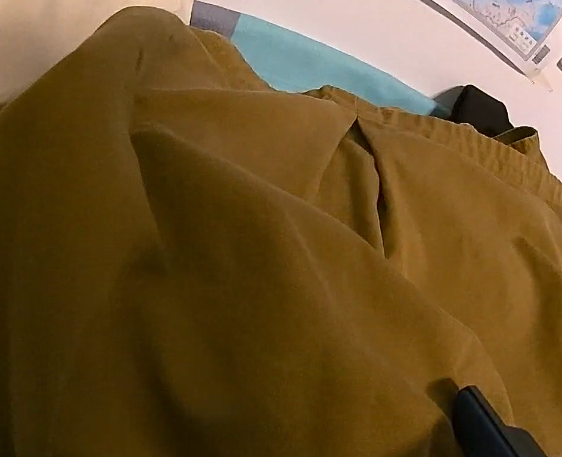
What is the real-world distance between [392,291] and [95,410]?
84mm

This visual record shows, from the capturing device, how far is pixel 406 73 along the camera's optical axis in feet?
1.139

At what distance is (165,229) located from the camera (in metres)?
0.084

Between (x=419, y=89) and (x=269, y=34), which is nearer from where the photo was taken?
(x=269, y=34)

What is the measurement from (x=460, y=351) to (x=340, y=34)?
315 mm

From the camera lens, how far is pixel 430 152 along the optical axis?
0.578 ft

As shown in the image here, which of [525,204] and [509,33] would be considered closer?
[525,204]

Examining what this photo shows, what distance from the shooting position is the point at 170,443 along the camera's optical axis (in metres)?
0.063

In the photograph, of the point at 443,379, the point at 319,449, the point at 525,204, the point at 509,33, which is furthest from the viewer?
the point at 509,33

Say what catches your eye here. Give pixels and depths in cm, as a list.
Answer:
- mustard-brown garment [244,250]: 8.2 cm

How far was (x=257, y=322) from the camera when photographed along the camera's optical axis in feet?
0.249

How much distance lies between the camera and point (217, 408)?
0.221ft

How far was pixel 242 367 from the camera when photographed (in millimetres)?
72

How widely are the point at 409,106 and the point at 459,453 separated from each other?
352mm

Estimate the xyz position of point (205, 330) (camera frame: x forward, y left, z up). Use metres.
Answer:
(0.075, 0.016, -0.022)

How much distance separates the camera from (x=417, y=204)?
0.503 feet

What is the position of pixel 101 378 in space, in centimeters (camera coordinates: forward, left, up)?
(6.2, 3.7, -2.8)
